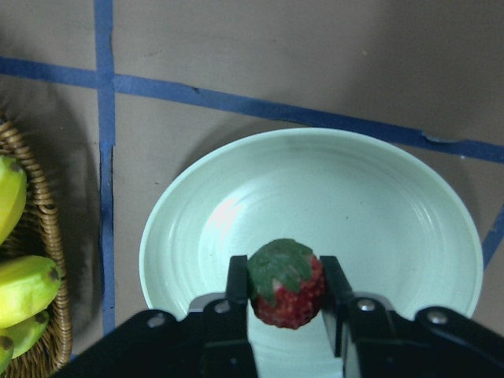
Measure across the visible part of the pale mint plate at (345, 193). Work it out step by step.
Real size ≈ 17.2 cm
Edges: (146, 223), (472, 222)
Size in pixels = √((472 − 146)² + (223 − 222)²) = 326 px
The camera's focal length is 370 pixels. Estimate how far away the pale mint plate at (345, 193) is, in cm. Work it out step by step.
Depth = focal length × real size ÷ size in pixels = 370 × 17.2 ÷ 326 = 19.5 cm
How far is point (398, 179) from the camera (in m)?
0.194
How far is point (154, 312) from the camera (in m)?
0.108
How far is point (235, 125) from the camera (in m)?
0.205
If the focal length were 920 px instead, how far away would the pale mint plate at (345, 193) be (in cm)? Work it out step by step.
Depth = focal length × real size ÷ size in pixels = 920 × 17.2 ÷ 326 = 48.5 cm
